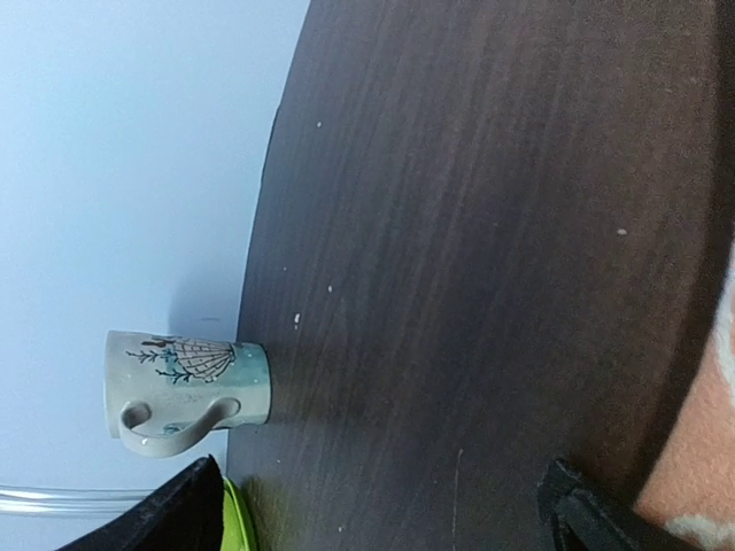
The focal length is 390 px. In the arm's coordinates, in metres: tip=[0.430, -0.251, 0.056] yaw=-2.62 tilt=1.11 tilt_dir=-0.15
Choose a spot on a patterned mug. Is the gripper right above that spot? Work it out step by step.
Patterned mug: pixel (185, 385)
Where the gripper would land: (488, 460)
Error right in the image ~ -0.228 m
Error up in the image ~ 0.007 m
Image right, in the arm's axes = (cos(yaw), sin(yaw)) = (cos(-2.62), sin(-2.62)) = (-0.867, -0.498)
Image up, in the arm's axes = (-sin(yaw), cos(yaw)) = (0.498, -0.867)
Move = error right * image right + error up * image up = -0.228 * (-0.867, -0.498) + 0.007 * (0.498, -0.867) = (0.201, 0.107) m
Goal = tip + move = (0.430, -0.251) + (0.201, 0.107) = (0.631, -0.144) m
Distance to move = sqrt(0.201**2 + 0.107**2) = 0.228 m
Lined up (within 0.02 m)? 0.228 >= 0.02, so no
